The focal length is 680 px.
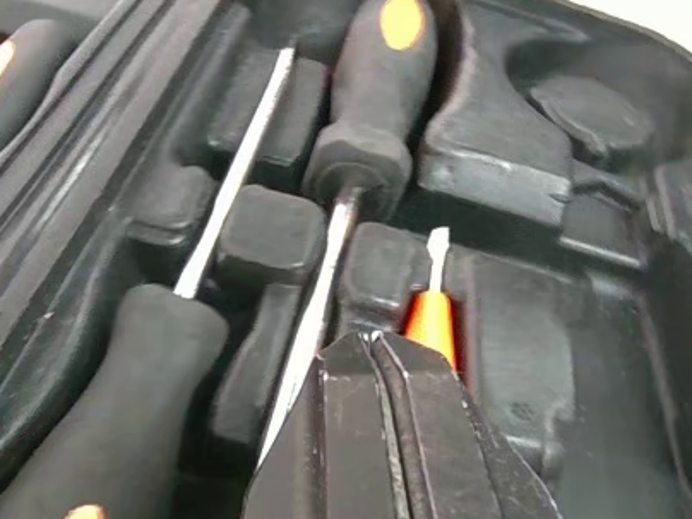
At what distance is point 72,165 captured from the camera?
11.7 centimetres

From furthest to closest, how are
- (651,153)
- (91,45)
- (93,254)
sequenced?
(651,153) → (91,45) → (93,254)

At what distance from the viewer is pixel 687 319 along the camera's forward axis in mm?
142

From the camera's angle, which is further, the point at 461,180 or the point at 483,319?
the point at 461,180

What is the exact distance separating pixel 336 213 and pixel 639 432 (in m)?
0.07

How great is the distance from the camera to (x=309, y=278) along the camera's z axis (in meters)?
0.12

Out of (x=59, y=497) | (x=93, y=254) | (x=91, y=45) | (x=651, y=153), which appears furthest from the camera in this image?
(x=651, y=153)

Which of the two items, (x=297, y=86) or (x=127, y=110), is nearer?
(x=127, y=110)

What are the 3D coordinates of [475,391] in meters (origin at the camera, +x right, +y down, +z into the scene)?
(0.021, 0.021, 0.108)

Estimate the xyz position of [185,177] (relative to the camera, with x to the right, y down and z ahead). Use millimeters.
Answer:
(-31, -15, 129)

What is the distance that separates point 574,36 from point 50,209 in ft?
0.53

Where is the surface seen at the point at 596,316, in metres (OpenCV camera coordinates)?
(0.055, 0.013, 0.150)

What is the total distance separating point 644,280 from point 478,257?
0.164 feet

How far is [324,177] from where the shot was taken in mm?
142

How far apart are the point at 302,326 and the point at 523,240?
0.07 metres

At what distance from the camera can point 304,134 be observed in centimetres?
15.7

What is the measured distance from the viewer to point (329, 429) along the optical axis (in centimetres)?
6.7

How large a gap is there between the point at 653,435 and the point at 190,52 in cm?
12.4

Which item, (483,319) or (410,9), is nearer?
(483,319)

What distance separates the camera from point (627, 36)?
0.20m

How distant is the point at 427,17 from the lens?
0.19 metres

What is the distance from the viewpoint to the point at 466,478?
0.202 ft
